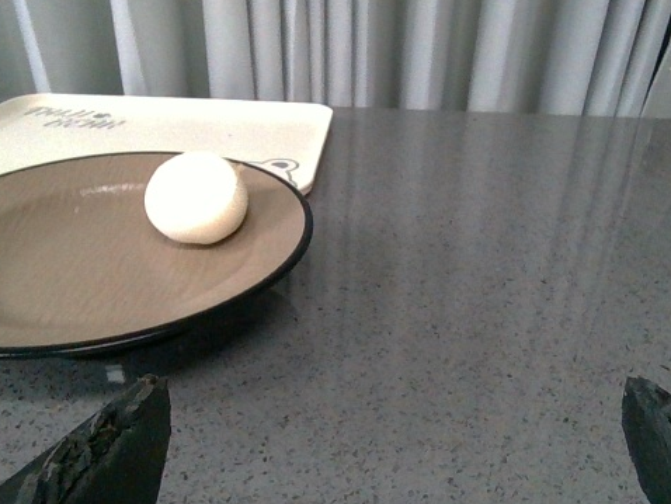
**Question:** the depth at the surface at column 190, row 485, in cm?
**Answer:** 21.6 cm

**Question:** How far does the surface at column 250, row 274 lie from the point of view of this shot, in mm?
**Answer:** 273 mm

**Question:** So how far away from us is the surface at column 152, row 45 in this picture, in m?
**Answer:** 0.698 m

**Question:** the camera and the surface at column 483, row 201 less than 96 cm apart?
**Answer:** yes

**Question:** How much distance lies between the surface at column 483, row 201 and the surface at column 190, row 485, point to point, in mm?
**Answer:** 337 mm

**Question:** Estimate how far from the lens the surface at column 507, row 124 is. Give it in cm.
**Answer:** 67.3 cm

